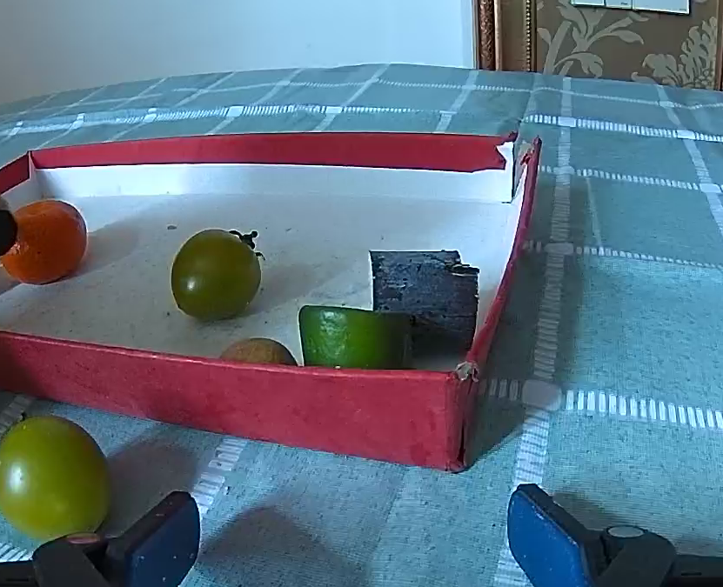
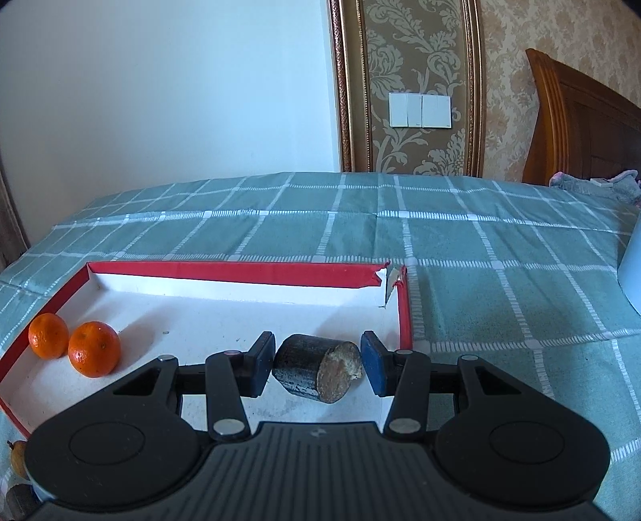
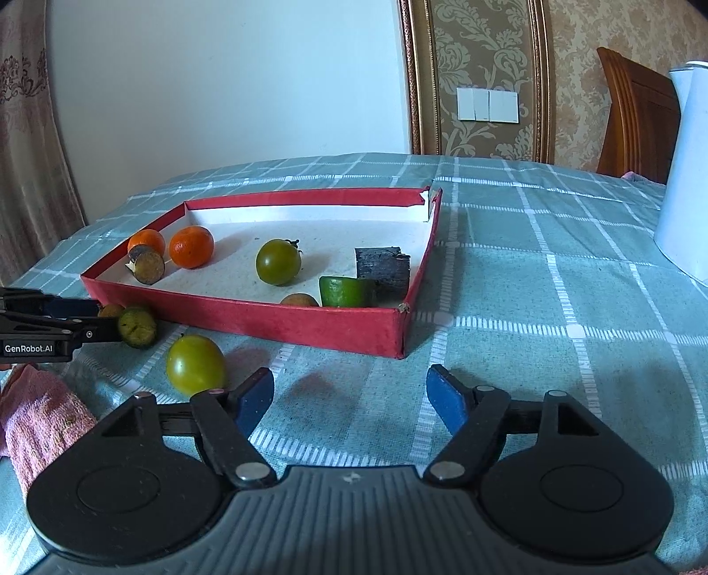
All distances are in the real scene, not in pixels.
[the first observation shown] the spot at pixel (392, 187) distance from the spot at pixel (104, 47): 774 millimetres
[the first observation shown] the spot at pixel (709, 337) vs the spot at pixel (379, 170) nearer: the spot at pixel (709, 337)
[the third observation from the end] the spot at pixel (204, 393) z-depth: 182 millimetres
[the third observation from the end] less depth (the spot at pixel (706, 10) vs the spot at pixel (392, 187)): the spot at pixel (392, 187)
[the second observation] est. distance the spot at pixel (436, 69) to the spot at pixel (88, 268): 817 millimetres
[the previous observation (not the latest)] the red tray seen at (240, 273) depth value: 232 millimetres
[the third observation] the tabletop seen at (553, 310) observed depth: 198 millimetres
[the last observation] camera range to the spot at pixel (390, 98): 788 millimetres
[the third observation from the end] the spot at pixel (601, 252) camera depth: 281 millimetres
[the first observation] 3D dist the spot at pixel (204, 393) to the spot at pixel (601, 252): 189 millimetres
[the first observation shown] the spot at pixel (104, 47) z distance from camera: 902 millimetres
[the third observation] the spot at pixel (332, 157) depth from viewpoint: 625 millimetres
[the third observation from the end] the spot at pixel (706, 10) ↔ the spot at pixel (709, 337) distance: 765 millimetres
